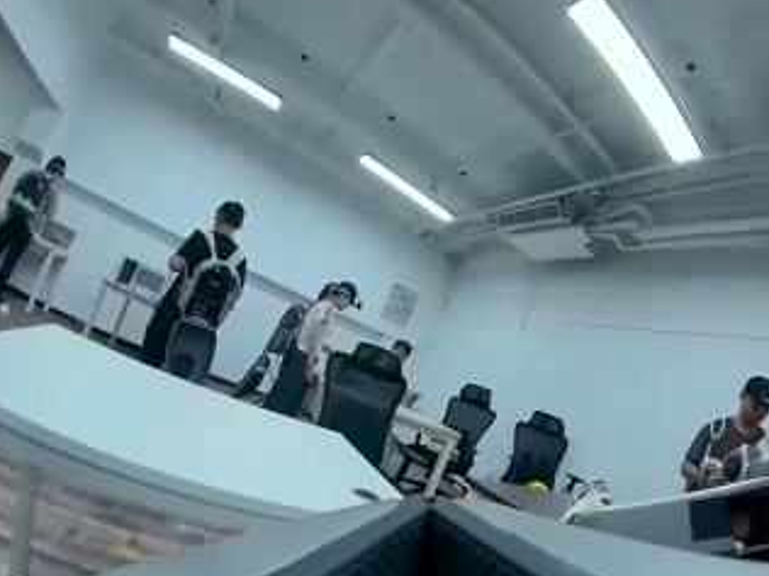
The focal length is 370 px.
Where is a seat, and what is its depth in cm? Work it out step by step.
Position in the image: (366, 387)
Opposite edges: (323, 387), (392, 412)
Size in pixels = √((392 − 323)² + (412 − 387)²) = 73 px
Real size ≈ 43.1 cm
Distance = focal length × real size ÷ size in pixels = 370 × 43.1 ÷ 73 = 218.5 cm
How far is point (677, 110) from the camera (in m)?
1.655
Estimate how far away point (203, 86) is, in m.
3.619
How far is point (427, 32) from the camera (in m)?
2.324
